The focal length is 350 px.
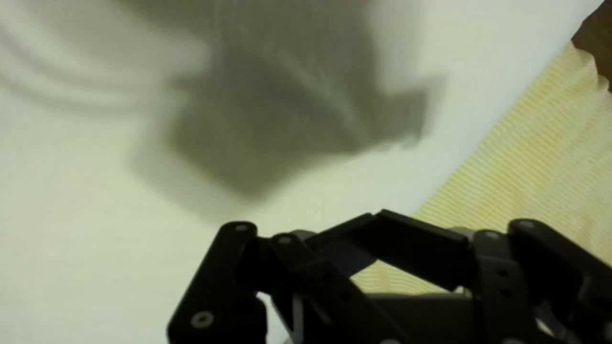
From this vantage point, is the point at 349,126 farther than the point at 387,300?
Yes

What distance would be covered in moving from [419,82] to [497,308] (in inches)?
7.41

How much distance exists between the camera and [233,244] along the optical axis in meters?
0.118

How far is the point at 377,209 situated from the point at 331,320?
0.069 m

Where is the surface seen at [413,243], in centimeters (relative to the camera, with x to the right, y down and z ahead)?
(3.6, 2.4, 12.1)

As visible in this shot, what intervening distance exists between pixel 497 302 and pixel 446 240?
0.154 feet

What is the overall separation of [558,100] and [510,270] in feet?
1.659

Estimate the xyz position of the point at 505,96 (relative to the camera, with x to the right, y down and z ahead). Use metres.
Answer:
(0.155, -0.061, 0.275)

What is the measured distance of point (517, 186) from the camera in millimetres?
546

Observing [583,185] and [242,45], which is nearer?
[242,45]

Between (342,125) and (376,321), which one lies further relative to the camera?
(342,125)

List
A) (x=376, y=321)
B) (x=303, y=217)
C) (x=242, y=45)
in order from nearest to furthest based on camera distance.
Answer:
(x=376, y=321), (x=242, y=45), (x=303, y=217)

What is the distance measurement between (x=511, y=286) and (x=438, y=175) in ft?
0.705

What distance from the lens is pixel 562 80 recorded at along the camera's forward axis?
1.559ft

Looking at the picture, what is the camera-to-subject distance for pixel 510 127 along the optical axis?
1.607 feet

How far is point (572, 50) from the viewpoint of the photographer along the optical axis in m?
0.457

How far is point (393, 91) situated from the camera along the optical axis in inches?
9.31

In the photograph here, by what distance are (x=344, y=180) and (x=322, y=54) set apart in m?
0.094

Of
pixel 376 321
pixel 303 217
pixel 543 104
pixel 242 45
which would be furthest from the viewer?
pixel 543 104

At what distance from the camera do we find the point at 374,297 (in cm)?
8.7

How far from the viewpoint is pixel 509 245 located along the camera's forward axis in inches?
4.63

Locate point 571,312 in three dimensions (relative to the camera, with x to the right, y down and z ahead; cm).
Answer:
(7.2, 3.8, 9.6)

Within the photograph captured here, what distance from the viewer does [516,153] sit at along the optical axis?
514 mm
